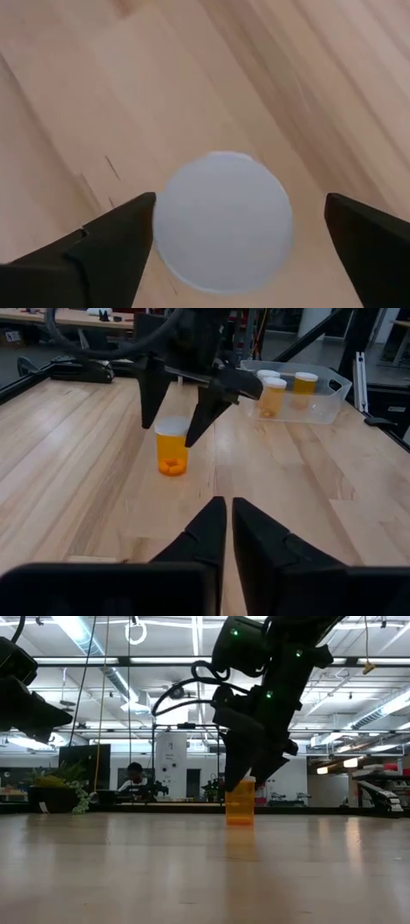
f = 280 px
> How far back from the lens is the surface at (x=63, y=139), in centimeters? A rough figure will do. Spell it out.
seventeen centimetres
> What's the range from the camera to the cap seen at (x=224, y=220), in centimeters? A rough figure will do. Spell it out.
nine centimetres
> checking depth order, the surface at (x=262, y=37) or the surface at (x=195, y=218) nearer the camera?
the surface at (x=195, y=218)
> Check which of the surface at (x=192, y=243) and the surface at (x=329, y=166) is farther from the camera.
the surface at (x=329, y=166)
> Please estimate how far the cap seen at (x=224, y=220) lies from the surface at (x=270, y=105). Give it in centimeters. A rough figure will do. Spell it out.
ten centimetres
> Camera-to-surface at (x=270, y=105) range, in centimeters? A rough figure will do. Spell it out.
sixteen centimetres
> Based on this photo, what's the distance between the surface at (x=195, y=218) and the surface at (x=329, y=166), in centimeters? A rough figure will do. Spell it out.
ten centimetres
